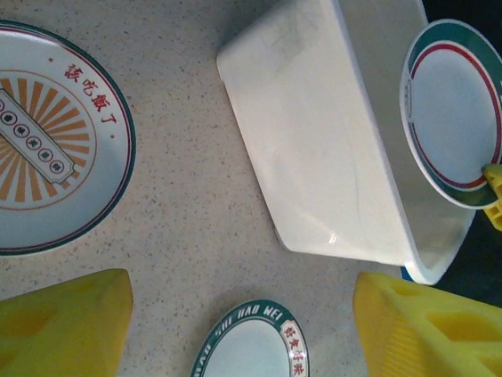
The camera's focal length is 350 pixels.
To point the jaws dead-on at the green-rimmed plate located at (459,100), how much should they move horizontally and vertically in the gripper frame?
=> right: 0.224 m, down: 0.031 m
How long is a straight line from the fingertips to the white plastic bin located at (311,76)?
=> about 0.265 m
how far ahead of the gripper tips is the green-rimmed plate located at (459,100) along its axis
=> about 0.282 m
